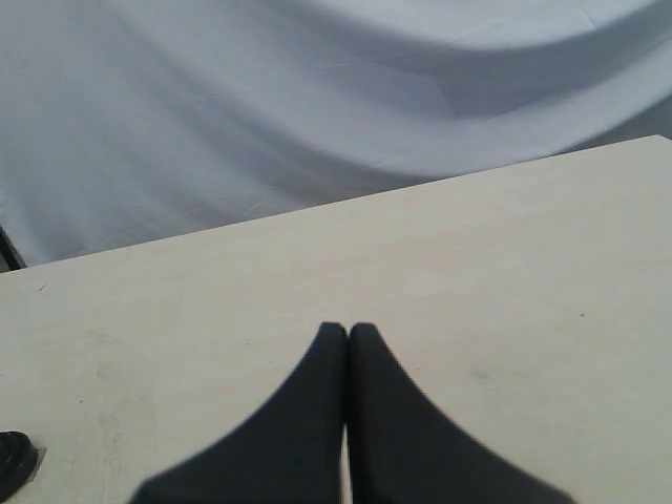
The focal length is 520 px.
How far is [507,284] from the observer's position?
45.7cm

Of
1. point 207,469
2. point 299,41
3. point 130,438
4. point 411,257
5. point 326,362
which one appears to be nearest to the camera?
point 207,469

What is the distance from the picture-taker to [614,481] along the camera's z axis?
0.287 metres

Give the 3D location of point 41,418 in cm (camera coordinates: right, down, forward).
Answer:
(-23.9, 15.3, 42.5)

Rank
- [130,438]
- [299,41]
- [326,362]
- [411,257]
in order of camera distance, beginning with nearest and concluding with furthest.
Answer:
[326,362] < [130,438] < [411,257] < [299,41]

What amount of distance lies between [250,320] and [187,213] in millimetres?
544

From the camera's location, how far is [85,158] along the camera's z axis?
91.1 cm

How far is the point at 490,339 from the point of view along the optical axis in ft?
1.319

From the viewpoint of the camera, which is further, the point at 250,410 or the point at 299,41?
the point at 299,41

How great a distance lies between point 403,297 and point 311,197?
1.796 feet

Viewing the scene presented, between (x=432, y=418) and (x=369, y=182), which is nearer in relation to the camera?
(x=432, y=418)

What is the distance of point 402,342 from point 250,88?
601mm

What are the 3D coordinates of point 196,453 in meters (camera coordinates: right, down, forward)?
(-0.096, 0.154, 0.362)

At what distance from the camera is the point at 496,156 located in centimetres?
101.5

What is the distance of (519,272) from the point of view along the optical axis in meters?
0.469

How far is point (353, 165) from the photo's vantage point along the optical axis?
0.972 metres

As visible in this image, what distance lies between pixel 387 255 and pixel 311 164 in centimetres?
45.9

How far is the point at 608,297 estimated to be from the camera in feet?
1.370

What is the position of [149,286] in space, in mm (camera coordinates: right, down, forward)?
(-206, 61, 579)

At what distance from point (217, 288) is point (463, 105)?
61.6 cm

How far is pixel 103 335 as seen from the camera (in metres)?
0.512

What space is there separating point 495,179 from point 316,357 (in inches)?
23.09

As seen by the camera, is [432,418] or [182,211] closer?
[432,418]
